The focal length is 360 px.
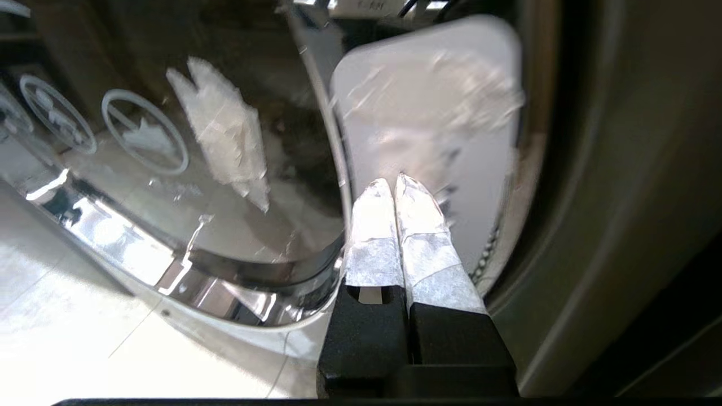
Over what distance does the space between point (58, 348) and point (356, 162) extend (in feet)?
3.12

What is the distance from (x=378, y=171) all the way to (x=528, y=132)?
0.05 meters

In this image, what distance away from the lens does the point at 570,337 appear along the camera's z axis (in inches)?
8.20

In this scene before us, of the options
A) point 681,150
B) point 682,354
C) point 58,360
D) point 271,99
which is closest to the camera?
point 681,150

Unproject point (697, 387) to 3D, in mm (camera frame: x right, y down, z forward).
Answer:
(168, 94, 184)

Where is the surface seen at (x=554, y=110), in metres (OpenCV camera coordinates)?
(0.059, -0.028, 0.112)

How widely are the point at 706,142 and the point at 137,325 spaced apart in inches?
36.72

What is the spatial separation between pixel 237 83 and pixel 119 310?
855mm

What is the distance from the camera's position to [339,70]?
0.12 m

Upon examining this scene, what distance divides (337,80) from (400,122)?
0.97 inches

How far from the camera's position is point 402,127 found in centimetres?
12.2

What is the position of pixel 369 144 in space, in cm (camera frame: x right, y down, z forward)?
(0.2, -2.0, 12.8)

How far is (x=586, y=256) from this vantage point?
0.15 meters

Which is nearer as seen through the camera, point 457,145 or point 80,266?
point 457,145

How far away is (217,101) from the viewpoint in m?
0.18

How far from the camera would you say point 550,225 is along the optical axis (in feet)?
0.49

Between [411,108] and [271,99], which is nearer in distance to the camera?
[411,108]

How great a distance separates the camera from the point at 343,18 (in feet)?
0.36

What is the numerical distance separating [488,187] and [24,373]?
100.7 cm

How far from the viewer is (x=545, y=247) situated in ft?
0.52

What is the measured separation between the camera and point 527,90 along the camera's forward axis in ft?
0.35

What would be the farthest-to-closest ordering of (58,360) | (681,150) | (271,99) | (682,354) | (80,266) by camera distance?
(80,266), (58,360), (682,354), (271,99), (681,150)

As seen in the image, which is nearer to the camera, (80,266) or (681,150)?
(681,150)
